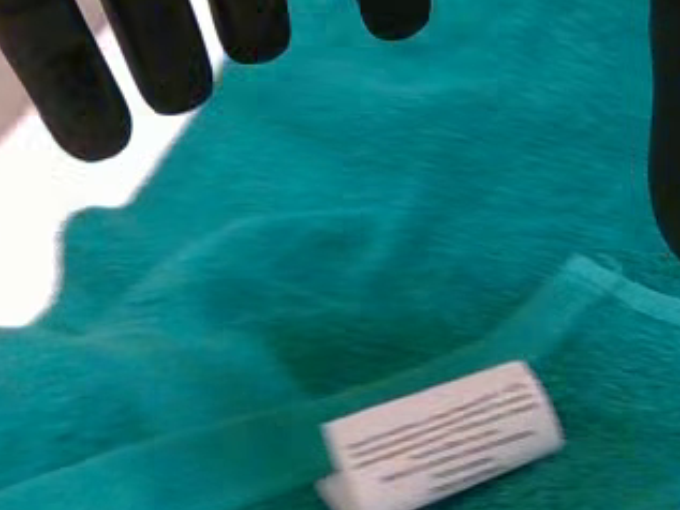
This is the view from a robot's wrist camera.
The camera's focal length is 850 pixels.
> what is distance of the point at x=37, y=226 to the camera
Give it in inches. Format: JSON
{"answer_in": 18.8}
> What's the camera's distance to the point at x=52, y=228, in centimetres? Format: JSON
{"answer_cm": 46.4}
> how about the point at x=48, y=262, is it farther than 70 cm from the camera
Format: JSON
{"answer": false}
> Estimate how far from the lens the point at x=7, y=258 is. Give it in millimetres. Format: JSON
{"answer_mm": 473}
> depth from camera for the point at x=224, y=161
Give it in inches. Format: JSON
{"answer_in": 15.1}
